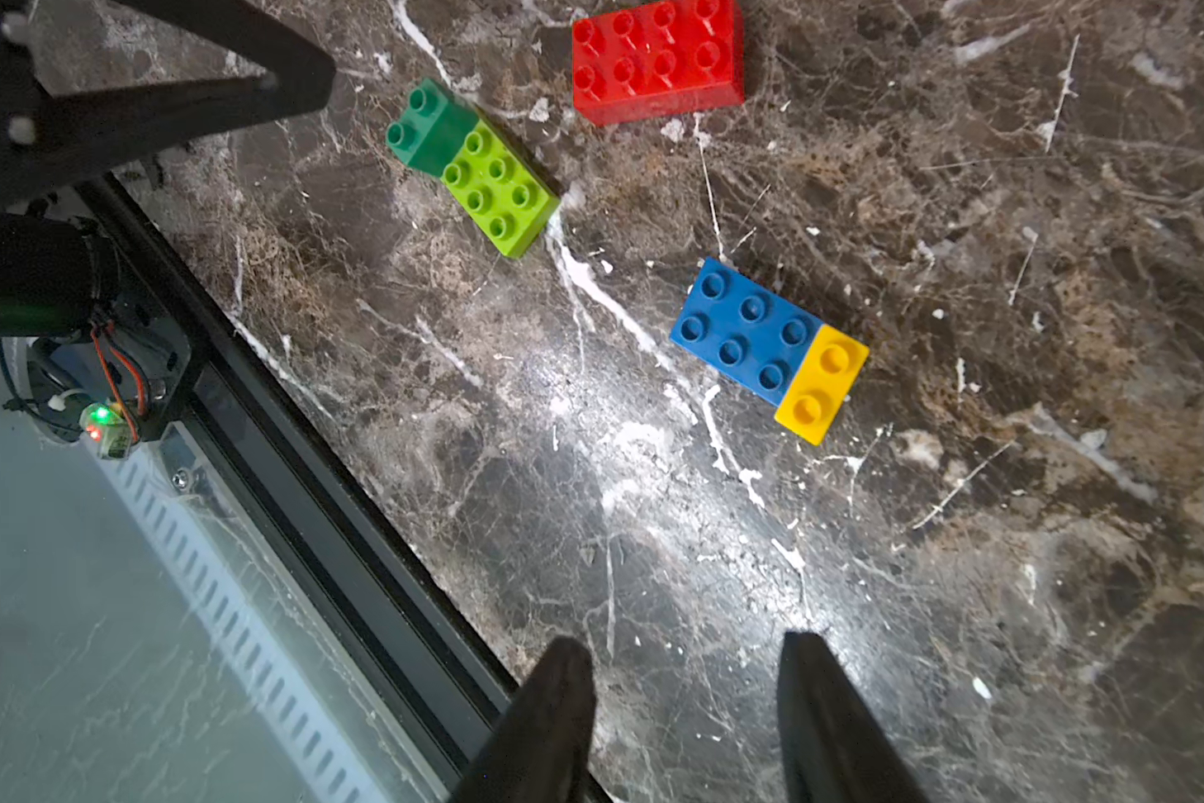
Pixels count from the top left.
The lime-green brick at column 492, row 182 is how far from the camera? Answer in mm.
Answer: About 234 millimeters from the camera.
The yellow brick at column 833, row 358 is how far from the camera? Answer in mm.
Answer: About 166 millimeters from the camera.
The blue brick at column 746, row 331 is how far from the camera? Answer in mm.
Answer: About 195 millimeters from the camera.
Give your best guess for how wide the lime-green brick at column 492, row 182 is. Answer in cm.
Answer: Roughly 3.0 centimeters.
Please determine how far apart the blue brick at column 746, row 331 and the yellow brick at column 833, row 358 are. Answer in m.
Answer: The distance is about 0.038 meters.
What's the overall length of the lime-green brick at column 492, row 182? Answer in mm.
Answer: Probably 50 millimeters.
